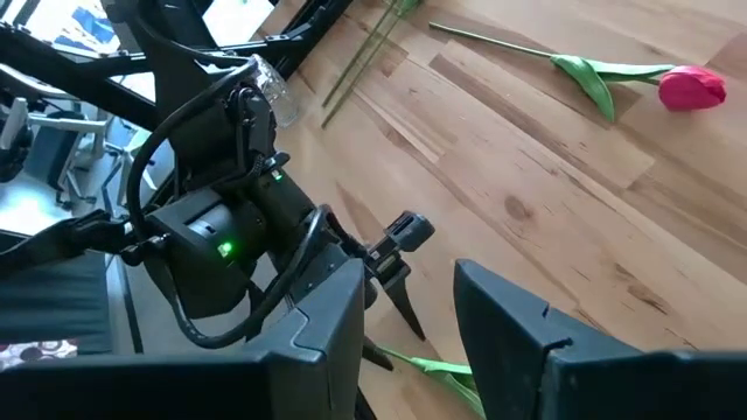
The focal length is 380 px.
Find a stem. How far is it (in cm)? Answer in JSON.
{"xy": [455, 30], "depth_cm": 48.3}
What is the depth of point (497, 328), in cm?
7.6
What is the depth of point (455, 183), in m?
0.421
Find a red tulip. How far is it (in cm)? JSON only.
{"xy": [691, 88], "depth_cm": 30.6}
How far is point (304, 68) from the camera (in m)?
0.627
